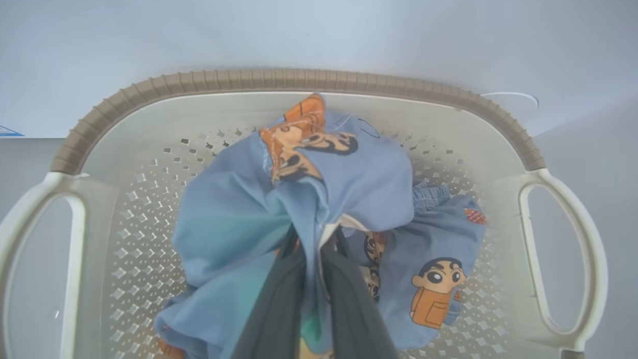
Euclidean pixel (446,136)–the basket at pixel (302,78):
128mm
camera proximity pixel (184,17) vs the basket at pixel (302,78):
Pixel (184,17)
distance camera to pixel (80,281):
123mm
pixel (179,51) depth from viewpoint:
146mm
